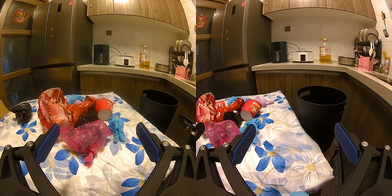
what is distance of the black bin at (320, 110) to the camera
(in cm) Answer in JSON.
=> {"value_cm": 32.0}
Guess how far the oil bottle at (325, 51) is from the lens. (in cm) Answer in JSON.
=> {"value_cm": 107.0}
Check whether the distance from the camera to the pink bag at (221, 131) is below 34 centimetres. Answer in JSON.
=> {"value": true}
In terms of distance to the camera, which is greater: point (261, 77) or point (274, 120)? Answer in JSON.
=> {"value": "point (261, 77)"}
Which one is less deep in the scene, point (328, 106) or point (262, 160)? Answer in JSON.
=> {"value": "point (262, 160)"}
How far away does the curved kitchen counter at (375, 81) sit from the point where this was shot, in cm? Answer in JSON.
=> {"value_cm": 30.7}
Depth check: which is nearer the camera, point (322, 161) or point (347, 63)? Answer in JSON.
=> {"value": "point (322, 161)"}
